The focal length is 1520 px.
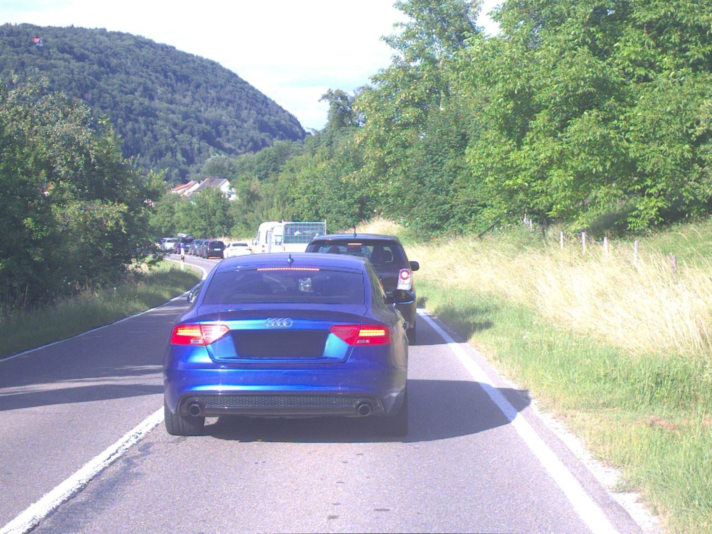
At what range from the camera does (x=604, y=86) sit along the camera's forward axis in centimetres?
4289

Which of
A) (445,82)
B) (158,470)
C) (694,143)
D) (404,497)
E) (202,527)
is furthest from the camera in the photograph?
(445,82)

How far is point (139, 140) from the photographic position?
44766mm

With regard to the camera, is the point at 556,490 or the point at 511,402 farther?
the point at 511,402

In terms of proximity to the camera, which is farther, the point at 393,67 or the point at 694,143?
the point at 393,67

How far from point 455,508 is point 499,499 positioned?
0.54 metres

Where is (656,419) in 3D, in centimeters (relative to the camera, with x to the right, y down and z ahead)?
(242, 122, 1225)

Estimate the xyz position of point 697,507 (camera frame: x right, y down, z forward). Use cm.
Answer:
(187, 130, 833)

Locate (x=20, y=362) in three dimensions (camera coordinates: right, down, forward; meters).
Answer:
(-4.08, 1.16, 18.64)

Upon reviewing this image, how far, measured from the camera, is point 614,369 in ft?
52.2

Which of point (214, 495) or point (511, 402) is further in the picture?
point (511, 402)

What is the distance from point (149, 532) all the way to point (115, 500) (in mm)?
808

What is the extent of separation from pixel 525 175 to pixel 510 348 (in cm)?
2908

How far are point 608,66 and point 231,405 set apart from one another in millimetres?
31998

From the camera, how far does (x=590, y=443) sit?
11.5 m

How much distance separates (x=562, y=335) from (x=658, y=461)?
11056 millimetres

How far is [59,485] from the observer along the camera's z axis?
363 inches

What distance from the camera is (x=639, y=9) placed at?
1764 inches

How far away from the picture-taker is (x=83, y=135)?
42235mm

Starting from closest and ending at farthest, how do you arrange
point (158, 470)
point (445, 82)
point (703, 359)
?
point (158, 470)
point (703, 359)
point (445, 82)

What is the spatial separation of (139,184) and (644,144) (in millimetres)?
14541

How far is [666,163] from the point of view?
1612 inches

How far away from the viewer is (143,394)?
48.8 ft
